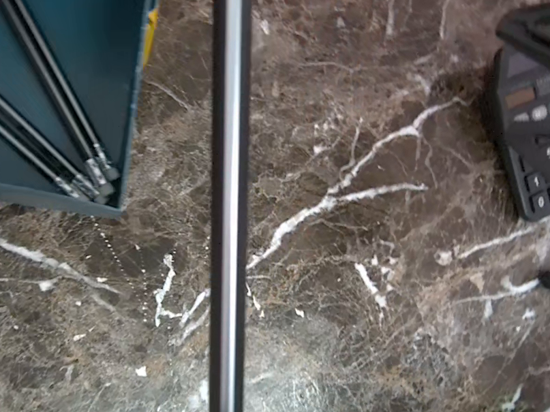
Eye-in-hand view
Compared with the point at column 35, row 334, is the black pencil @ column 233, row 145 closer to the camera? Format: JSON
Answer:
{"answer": true}
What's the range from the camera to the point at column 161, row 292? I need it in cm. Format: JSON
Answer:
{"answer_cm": 31.5}
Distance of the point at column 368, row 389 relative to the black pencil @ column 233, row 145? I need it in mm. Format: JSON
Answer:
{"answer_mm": 323}
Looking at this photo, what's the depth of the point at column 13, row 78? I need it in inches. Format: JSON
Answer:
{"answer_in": 8.9}
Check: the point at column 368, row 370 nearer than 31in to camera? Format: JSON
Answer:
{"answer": true}
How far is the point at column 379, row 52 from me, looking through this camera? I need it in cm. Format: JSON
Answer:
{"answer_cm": 40.0}
